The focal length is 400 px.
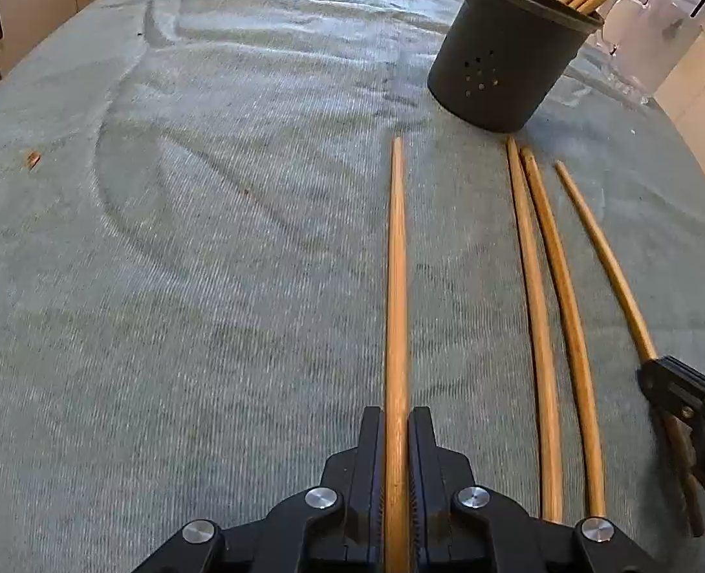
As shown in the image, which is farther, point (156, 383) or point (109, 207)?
point (109, 207)

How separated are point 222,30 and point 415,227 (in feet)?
0.718

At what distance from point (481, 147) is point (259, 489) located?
0.684 feet

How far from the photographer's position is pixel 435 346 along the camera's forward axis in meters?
0.146

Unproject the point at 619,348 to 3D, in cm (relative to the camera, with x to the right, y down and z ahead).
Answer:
(13.2, 2.9, 16.4)

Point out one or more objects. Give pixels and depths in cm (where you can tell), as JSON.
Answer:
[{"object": "clear glass jug", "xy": [652, 48]}, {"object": "dark grey utensil holder", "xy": [504, 74], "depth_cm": 19.4}, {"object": "small crumb", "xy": [33, 159]}, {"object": "cloth", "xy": [174, 274], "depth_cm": 14.0}]

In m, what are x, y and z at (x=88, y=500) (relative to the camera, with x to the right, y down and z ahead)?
(-0.087, 0.065, 0.093)

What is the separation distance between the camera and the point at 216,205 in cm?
15.9

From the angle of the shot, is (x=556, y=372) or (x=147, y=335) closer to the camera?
(x=147, y=335)

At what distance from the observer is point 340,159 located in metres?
0.187

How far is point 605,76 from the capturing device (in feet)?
1.237

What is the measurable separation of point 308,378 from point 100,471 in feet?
0.262

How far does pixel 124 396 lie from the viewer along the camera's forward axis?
0.374ft

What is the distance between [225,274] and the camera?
14.5 cm

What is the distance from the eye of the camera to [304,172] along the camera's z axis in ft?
0.583

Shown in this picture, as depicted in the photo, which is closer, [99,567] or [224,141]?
[99,567]

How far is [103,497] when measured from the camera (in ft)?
0.312
